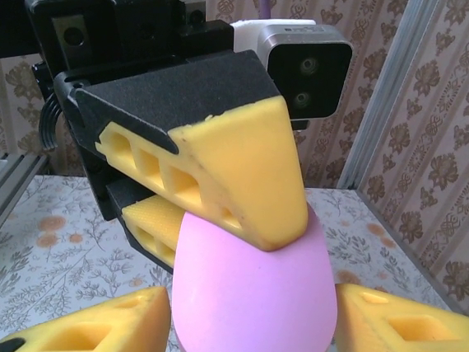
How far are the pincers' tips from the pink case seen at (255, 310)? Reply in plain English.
The pink case seen at (255, 310) lies roughly 22 mm from the fingertips.
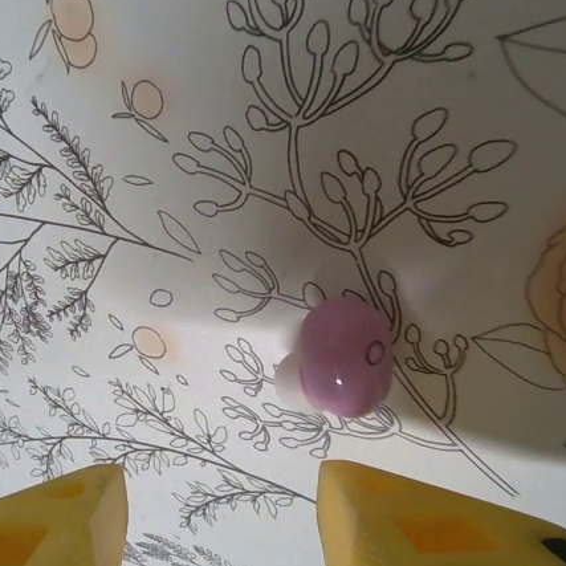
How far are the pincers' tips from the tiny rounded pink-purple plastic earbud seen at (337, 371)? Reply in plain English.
The tiny rounded pink-purple plastic earbud seen at (337, 371) lies roughly 29 mm from the fingertips.
